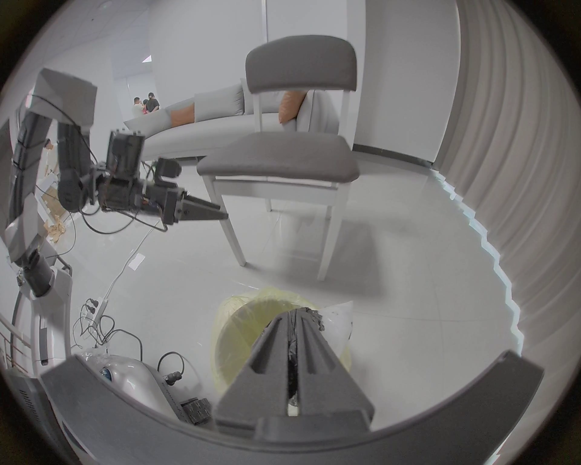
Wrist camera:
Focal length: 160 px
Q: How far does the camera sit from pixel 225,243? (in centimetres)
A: 73.9 cm
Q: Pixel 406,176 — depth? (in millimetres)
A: 1241 mm
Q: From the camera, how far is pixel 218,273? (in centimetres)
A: 62.0 cm
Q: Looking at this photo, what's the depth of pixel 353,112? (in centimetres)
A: 86.3 cm
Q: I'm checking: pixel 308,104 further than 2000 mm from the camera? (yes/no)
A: No
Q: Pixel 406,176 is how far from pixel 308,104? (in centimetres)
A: 110.6 cm
